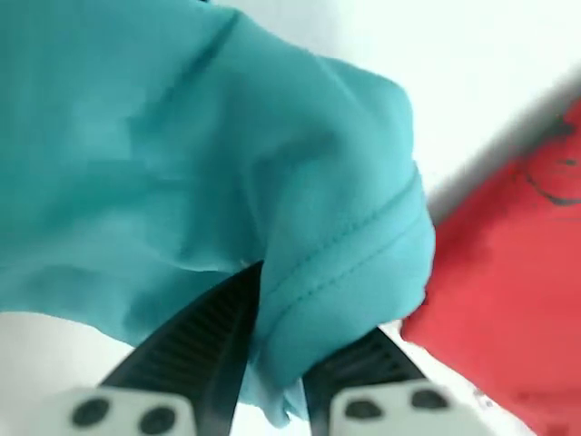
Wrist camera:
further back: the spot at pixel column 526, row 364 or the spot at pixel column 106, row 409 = spot at pixel column 526, row 364
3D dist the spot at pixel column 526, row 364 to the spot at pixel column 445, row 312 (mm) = 52
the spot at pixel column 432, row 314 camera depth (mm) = 167
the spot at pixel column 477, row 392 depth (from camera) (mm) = 213
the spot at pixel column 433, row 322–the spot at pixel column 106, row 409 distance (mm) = 133
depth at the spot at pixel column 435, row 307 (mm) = 165
